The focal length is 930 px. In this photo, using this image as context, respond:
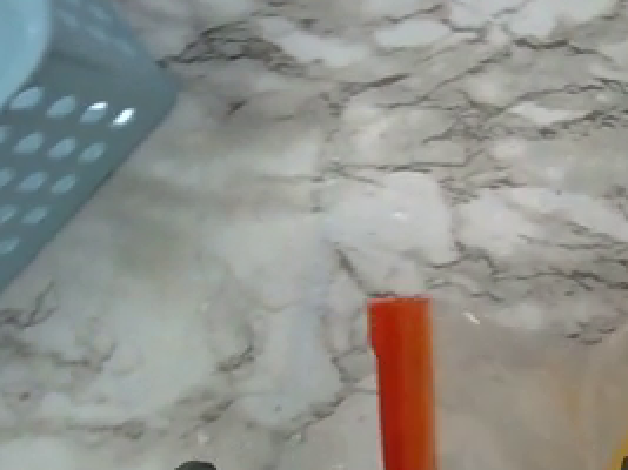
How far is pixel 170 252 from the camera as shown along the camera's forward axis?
0.33m

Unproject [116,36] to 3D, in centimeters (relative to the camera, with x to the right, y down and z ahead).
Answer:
(-5.8, -5.8, 29.9)

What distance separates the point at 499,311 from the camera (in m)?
0.28

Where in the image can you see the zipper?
(403, 450)

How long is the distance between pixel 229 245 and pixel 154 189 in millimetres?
34

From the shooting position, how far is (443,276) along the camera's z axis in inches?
11.50

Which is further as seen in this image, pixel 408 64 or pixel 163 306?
pixel 163 306

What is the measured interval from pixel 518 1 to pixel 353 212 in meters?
0.08

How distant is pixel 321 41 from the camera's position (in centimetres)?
30.9

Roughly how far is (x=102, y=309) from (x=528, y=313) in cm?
15.0

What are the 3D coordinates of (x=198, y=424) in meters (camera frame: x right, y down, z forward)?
(-0.039, 0.065, 0.322)

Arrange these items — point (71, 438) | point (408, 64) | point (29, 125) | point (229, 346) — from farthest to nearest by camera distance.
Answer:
point (71, 438) > point (229, 346) > point (408, 64) > point (29, 125)

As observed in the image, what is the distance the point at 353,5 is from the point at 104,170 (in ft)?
0.33

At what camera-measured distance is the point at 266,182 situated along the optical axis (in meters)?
0.32

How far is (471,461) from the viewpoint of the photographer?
28.6 centimetres

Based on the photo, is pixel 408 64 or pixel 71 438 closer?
pixel 408 64

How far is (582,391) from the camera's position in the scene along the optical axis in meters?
0.27

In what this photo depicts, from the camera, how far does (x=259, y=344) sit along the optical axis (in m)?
0.32
